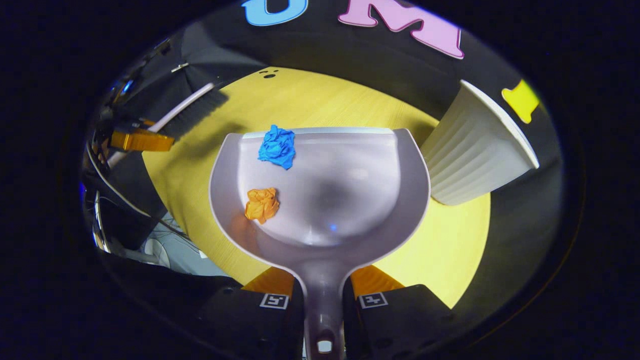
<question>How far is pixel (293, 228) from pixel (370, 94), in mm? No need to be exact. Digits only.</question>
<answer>400</answer>
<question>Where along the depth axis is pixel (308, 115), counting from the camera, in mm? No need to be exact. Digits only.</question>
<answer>291</answer>
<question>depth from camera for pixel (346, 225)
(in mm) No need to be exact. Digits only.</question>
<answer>141</answer>
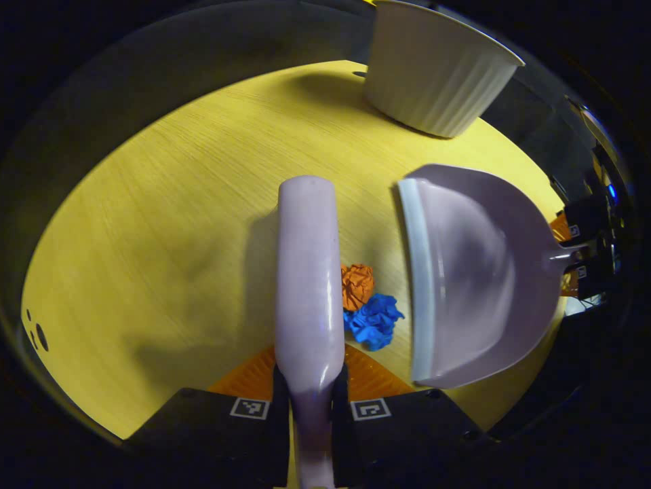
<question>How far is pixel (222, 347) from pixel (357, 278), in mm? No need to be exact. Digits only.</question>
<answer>111</answer>
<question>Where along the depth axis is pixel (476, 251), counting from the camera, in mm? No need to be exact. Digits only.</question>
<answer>176</answer>
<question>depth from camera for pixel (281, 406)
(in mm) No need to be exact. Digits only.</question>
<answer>67</answer>
